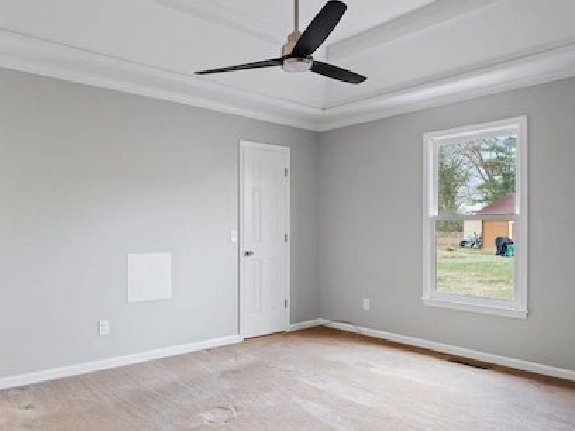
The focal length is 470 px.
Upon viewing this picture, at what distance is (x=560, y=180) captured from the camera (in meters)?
4.23

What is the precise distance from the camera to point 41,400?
316 cm

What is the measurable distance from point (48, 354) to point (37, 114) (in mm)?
1966

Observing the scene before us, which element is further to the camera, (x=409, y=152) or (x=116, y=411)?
(x=409, y=152)

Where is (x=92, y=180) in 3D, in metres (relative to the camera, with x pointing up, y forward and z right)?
(0.30, 3.93, -1.71)

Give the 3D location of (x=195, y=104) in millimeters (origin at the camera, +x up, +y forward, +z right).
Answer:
(1117, 4740, -949)

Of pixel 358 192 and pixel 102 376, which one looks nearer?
pixel 102 376

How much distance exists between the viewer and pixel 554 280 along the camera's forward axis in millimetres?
4232

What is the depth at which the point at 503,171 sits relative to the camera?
463cm

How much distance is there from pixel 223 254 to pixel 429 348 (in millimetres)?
2381

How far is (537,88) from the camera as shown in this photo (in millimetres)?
4382

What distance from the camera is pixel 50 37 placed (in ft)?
10.9

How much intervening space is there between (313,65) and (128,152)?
2.08 m

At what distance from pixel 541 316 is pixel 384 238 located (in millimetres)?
1699

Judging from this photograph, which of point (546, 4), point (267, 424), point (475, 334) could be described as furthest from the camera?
point (475, 334)

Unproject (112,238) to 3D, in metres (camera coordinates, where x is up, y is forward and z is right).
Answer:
(-0.21, 4.05, -1.59)

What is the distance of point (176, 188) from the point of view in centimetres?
456

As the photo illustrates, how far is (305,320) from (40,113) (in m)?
3.80

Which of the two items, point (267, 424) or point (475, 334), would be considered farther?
point (475, 334)

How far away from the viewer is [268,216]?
5477 mm

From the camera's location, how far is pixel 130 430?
109 inches

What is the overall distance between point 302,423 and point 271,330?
2.45 meters

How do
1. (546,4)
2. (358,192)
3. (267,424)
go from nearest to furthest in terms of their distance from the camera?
(267,424)
(546,4)
(358,192)
